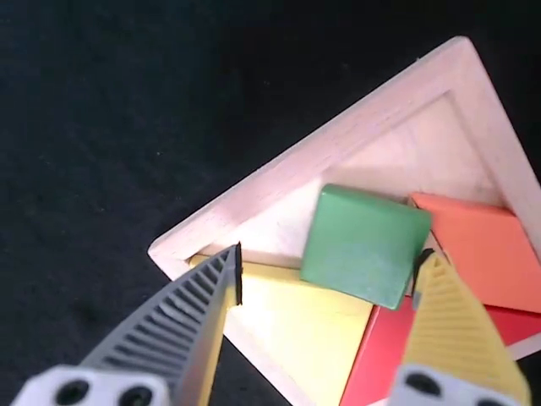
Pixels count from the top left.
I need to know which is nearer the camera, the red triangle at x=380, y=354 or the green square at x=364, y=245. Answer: the green square
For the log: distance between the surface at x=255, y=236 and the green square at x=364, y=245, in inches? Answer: 1.6 inches
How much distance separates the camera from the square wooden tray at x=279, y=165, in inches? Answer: 5.2 inches
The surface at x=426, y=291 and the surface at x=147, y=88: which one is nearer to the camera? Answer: the surface at x=426, y=291
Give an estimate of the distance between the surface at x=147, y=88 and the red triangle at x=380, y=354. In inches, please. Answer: 5.3 inches
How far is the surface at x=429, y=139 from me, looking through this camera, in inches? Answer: 5.1 inches
